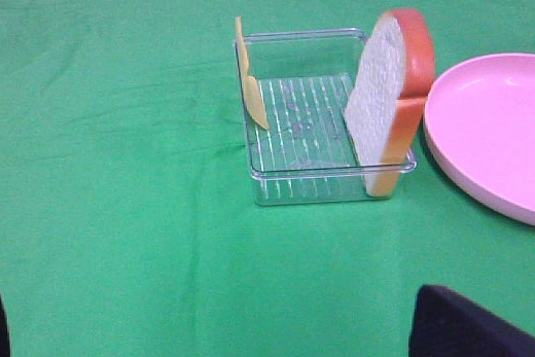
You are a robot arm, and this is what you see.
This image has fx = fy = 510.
Need the left-right offset of the bread at x=383, y=112 wrt the fingertips.
=> 140 millimeters to the right
In the direction the gripper is pointing, how far off is the bread at x=383, y=112?
=> 289 millimeters
